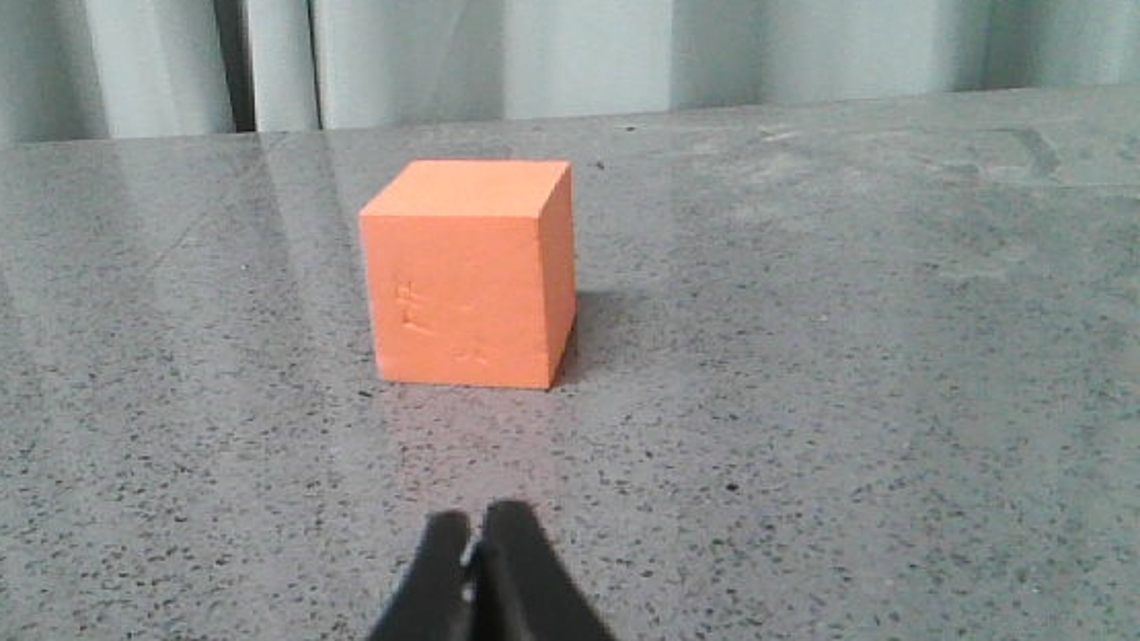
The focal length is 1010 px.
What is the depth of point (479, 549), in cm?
10.1
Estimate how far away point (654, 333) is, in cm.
36.4
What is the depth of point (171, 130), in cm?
68.5
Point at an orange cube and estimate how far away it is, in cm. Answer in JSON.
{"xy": [467, 237], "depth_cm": 31.7}
